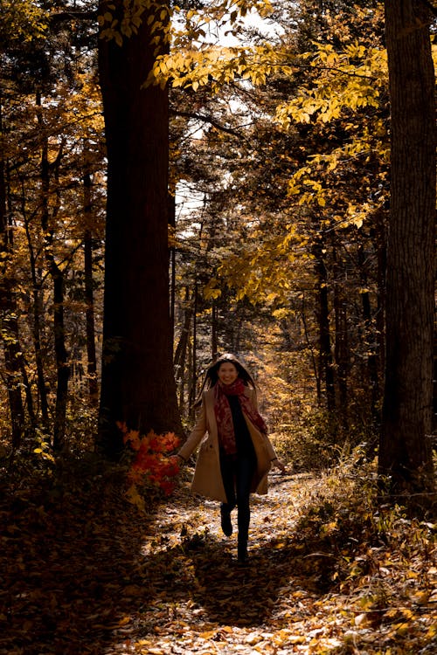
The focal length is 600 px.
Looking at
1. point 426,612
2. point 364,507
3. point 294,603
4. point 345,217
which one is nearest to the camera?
point 426,612

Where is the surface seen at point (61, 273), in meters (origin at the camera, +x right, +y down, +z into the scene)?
(-3.92, -1.34, 15.05)

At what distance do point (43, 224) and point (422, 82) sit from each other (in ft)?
36.2

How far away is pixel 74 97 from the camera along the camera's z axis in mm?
12664

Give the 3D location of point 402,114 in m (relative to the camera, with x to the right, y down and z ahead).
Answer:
(1.89, -2.19, 6.19)

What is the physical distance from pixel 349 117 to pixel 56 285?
28.1 feet

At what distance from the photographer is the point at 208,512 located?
328 inches

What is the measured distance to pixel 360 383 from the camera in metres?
17.7

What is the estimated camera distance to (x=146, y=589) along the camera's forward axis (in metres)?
5.19

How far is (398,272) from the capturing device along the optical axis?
6305 millimetres

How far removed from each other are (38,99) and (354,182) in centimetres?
888

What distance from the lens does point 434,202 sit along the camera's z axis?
6.29 meters

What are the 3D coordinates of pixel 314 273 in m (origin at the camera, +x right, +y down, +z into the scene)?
(2.64, -1.48, 16.62)

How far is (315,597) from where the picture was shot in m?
4.74

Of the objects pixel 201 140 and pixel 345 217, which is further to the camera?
pixel 201 140

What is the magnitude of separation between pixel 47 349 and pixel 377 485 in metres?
5.15

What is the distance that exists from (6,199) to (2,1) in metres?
7.07

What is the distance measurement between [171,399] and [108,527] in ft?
10.7

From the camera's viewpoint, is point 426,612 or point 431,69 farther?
point 431,69

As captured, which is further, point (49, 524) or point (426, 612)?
point (49, 524)

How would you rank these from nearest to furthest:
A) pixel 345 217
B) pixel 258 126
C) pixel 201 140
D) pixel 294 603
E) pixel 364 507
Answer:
pixel 294 603 < pixel 364 507 < pixel 345 217 < pixel 258 126 < pixel 201 140

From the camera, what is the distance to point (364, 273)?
48.2 ft

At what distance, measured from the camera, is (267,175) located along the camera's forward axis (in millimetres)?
14945
